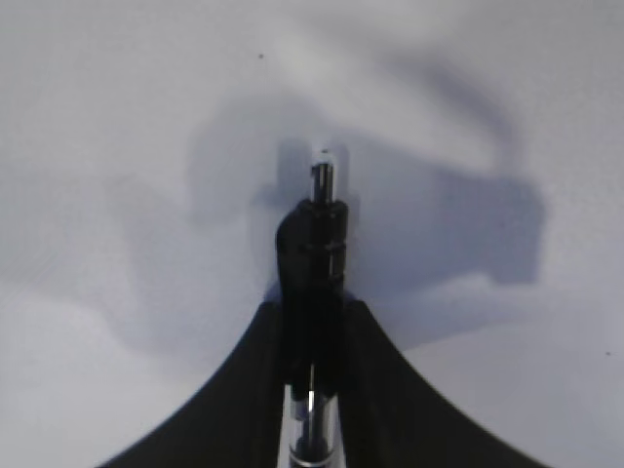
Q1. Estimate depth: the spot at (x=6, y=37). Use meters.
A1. approximately 0.101 m

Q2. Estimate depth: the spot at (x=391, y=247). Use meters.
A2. approximately 0.114 m

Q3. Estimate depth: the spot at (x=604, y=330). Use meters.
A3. approximately 0.119 m

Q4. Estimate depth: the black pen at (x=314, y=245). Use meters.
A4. approximately 0.107 m

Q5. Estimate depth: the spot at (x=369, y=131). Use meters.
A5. approximately 0.105 m

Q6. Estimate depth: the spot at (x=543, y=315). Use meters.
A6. approximately 0.118 m

